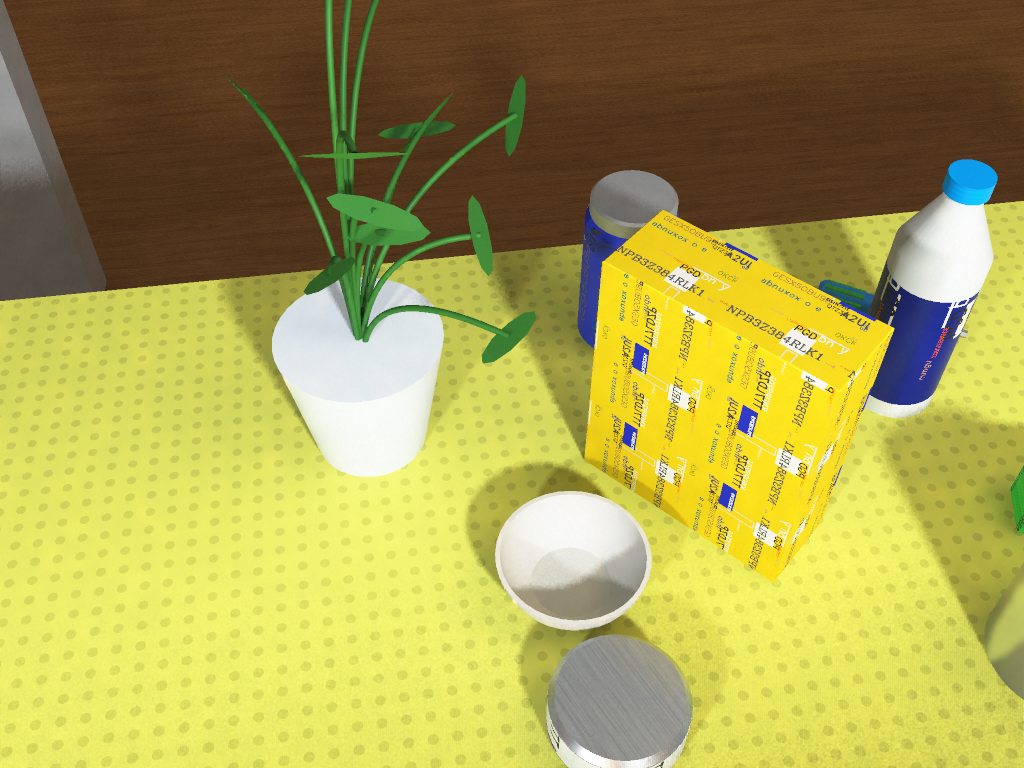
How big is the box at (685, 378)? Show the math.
Actual size ≈ 17.3 cm
Endpoints: (596, 333), (843, 460)
Apparent size = √((843 - 596)² + (460 - 333)²) = 278 px
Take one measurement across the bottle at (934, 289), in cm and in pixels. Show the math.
Actual size ≈ 6.3 cm
Endpoints: (883, 269), (973, 305)
Apparent size = √((973 - 883)² + (305 - 269)²) = 97 px
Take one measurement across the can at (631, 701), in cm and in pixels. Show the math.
Actual size ≈ 8.4 cm
Endpoints: (547, 701), (691, 701)
Apparent size = 691 - 547 = 144 px
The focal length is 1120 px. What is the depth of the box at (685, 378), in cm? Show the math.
Distance from the camera = focal length · actual size / apparent size = 1120 · 17.3 / 278 = 69.7 cm
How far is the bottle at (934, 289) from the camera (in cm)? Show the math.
Distance from the camera = focal length · actual size / apparent size = 1120 · 6.3 / 97 = 72.7 cm
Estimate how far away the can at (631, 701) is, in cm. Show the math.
Distance from the camera = focal length · actual size / apparent size = 1120 · 8.4 / 144 = 65.3 cm
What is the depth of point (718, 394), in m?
0.664
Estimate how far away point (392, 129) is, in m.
0.794
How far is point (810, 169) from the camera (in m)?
2.388
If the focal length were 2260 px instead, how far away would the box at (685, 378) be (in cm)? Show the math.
Distance from the camera = focal length · actual size / apparent size = 2260 · 17.3 / 278 = 140.6 cm
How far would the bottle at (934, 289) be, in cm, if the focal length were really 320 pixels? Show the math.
Distance from the camera = focal length · actual size / apparent size = 320 · 6.3 / 97 = 20.8 cm
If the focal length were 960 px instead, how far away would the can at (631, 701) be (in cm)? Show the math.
Distance from the camera = focal length · actual size / apparent size = 960 · 8.4 / 144 = 56.0 cm
